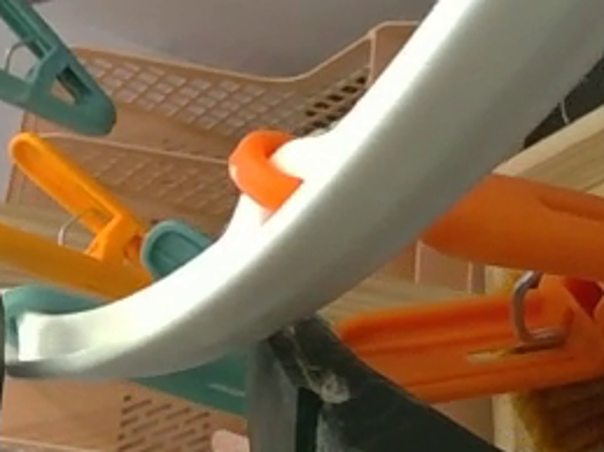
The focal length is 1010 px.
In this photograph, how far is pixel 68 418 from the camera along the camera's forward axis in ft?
2.679

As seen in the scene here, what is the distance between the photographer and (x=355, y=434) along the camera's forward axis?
8.9cm

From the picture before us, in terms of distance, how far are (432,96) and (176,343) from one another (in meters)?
0.048

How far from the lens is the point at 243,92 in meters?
0.852

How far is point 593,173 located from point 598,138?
3.4 centimetres

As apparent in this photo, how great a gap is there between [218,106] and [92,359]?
744 millimetres

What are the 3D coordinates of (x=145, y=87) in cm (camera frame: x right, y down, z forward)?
(-13.5, -11.9, 85.3)

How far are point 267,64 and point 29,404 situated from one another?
382 millimetres

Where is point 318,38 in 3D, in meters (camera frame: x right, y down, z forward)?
(0.012, -0.167, 0.905)

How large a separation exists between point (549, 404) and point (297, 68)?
2.666 feet

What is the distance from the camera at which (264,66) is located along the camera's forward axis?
961 millimetres

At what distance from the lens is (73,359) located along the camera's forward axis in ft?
0.450

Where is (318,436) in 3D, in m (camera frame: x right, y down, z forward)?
(0.001, 0.019, 0.091)

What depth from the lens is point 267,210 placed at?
0.364ft

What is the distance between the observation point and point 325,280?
0.112 m

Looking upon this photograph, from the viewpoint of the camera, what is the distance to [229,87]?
84.9 cm

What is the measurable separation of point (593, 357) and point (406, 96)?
82mm

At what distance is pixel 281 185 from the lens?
0.109 m
